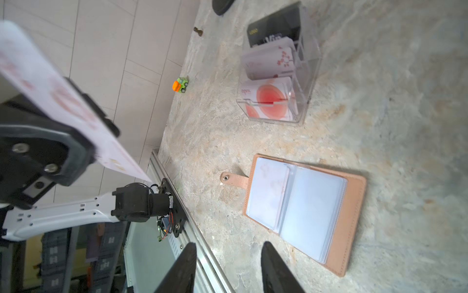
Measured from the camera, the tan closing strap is 32.0 cm away.
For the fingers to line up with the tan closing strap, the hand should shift 1.6 cm right.
